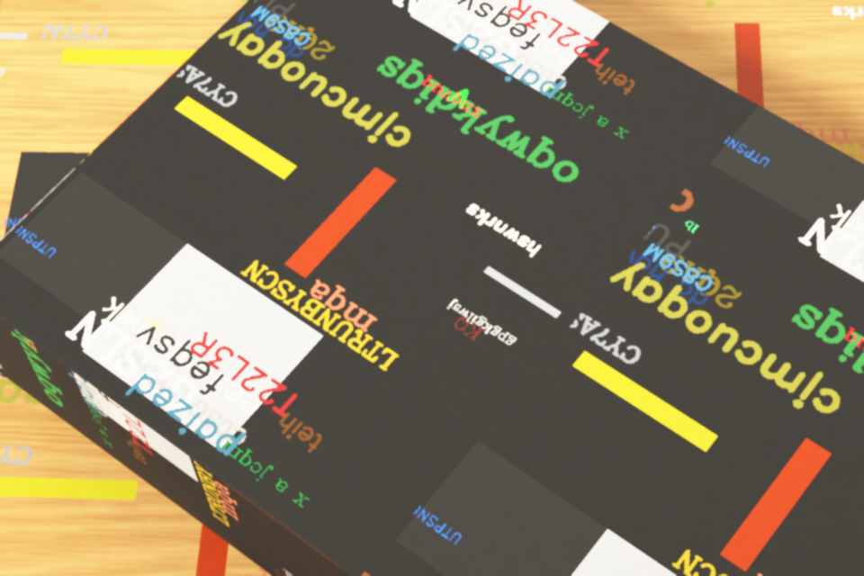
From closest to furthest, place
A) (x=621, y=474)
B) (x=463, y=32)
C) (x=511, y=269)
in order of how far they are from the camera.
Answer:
(x=621, y=474) < (x=511, y=269) < (x=463, y=32)

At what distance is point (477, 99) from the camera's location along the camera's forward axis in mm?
561

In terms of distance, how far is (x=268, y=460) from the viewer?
1.642ft

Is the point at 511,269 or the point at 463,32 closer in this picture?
the point at 511,269

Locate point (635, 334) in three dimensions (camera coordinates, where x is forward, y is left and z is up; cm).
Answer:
(51.6, -5.8, -1.3)

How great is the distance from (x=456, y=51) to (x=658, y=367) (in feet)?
0.416

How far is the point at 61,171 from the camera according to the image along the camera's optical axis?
24.55 inches

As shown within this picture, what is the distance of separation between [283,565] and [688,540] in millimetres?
119

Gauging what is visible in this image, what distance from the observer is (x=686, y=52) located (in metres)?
0.638

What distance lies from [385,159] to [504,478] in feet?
0.367

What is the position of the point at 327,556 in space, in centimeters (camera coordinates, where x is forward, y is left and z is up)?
(48.6, 2.8, -7.2)

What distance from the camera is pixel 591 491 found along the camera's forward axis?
0.492 meters

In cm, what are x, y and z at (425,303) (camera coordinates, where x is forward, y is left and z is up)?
(52.4, 0.2, -0.5)

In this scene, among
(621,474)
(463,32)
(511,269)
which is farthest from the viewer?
(463,32)

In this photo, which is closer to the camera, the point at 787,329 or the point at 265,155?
the point at 787,329

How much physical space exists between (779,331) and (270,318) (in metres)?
0.146

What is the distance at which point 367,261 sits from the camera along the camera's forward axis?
1.746 feet

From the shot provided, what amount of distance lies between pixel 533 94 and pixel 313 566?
16.2 centimetres

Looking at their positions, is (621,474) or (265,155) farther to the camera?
(265,155)

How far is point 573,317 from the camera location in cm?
52.0

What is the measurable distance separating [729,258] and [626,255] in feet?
0.097

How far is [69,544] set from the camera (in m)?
0.552

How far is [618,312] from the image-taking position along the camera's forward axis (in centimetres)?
52.0
